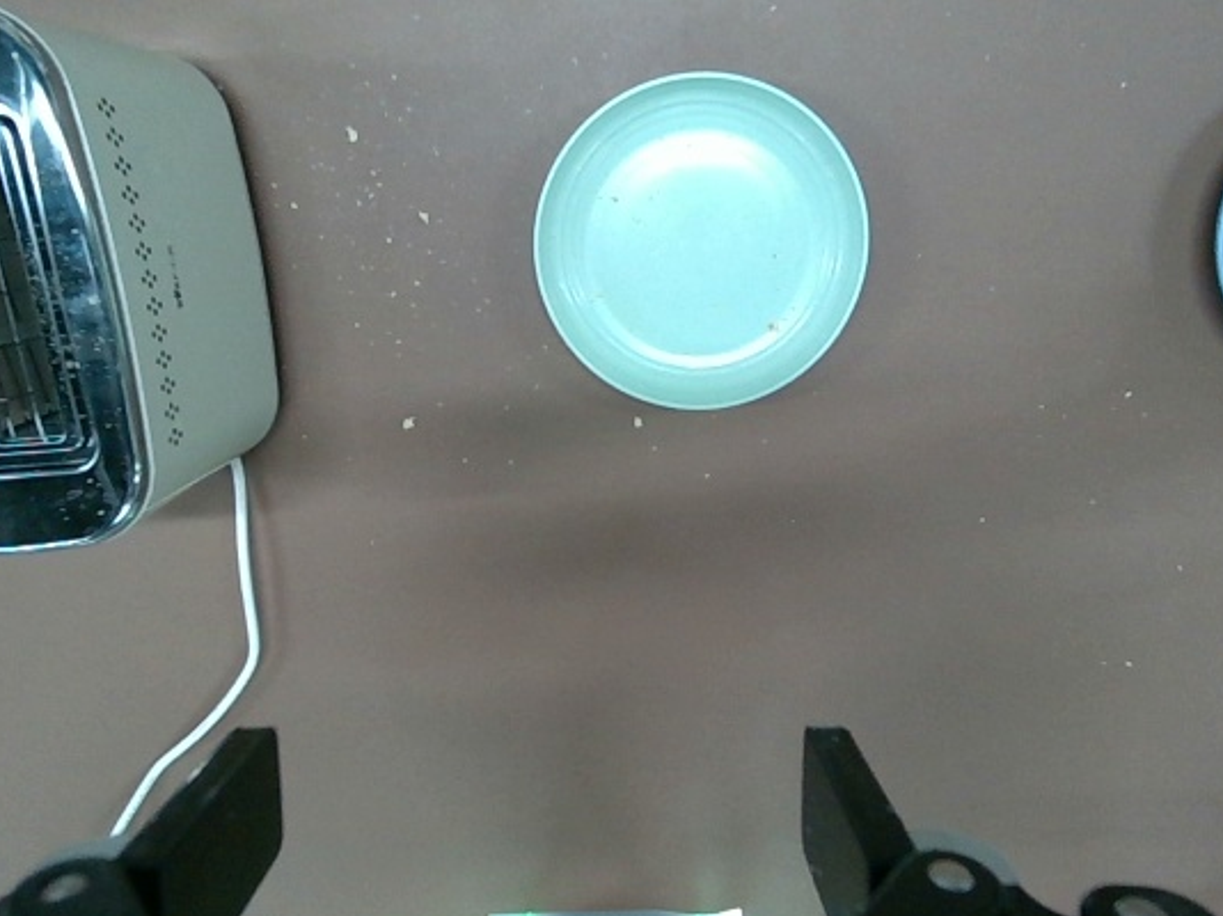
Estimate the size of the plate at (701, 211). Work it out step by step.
Real size ≈ 19.9 cm
Edge pixels: (700, 74), (700, 408)
Apparent size = 408 - 74 = 334 px
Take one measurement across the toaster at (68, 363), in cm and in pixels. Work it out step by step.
Real size ≈ 23.9 cm
Edge pixels: (68, 30), (68, 546)
Apparent size = 546 - 30 = 516 px
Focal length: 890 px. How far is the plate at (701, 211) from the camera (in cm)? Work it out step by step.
Distance from the camera = focal length × real size / apparent size = 890 × 19.9 / 334 = 53.0 cm
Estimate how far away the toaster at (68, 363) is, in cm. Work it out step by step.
Distance from the camera = focal length × real size / apparent size = 890 × 23.9 / 516 = 41.2 cm
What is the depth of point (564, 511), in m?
0.598
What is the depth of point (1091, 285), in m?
0.546
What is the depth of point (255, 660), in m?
0.630
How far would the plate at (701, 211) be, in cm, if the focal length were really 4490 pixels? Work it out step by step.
Distance from the camera = focal length × real size / apparent size = 4490 × 19.9 / 334 = 267.5 cm
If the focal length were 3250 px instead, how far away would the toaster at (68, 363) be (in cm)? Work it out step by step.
Distance from the camera = focal length × real size / apparent size = 3250 × 23.9 / 516 = 150.5 cm
